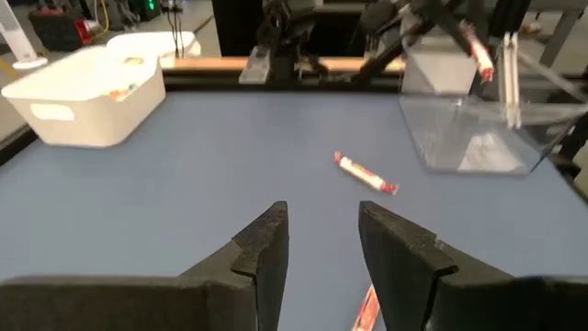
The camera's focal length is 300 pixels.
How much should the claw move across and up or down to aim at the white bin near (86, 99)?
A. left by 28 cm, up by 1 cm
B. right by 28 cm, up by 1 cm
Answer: A
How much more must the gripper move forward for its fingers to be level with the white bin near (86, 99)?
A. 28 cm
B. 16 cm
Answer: A
